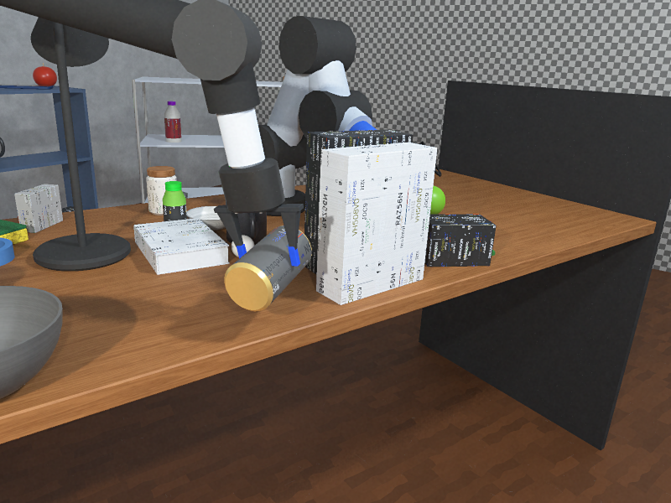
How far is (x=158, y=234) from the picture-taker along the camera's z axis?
3.016ft

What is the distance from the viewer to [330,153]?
0.71 m

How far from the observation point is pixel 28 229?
0.99 meters

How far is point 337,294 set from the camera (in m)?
0.76

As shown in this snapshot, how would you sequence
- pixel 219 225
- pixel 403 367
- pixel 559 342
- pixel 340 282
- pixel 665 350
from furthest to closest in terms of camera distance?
pixel 665 350 → pixel 403 367 → pixel 559 342 → pixel 219 225 → pixel 340 282

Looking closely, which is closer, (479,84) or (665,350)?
(479,84)

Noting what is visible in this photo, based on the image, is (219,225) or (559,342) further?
(559,342)

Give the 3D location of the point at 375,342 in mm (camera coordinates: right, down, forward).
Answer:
(152, 348, 2016)

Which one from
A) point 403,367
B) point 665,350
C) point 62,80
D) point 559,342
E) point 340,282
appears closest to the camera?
point 340,282

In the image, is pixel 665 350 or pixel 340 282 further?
pixel 665 350

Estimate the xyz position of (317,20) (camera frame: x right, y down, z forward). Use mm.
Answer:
(-34, -436, 994)

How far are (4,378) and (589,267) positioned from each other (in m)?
1.37

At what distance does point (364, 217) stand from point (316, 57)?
0.41m

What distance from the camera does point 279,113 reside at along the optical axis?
1.10m

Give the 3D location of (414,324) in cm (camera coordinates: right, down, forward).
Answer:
(32.6, 30.2, 216.7)

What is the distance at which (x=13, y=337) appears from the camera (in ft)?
1.94

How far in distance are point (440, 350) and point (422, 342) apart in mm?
94

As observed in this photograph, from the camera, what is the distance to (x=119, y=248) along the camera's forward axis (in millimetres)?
886

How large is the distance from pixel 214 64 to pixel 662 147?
44.56 inches

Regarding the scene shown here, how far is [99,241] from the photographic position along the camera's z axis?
91.7cm

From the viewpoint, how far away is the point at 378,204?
74.7cm

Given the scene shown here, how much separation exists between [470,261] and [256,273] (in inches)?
18.03

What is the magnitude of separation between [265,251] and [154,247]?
29.8 cm
